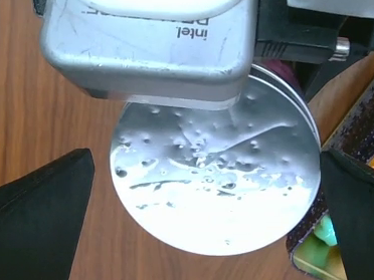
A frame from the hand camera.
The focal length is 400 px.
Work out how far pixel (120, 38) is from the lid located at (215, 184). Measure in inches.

approximately 3.9 in

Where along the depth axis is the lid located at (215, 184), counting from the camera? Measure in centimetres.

approximately 16.1 cm

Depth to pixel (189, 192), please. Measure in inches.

approximately 6.5 in

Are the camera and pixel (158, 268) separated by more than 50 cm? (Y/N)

N

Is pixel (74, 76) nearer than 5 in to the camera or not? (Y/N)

Y

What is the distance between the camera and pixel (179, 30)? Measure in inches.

approximately 2.8 in

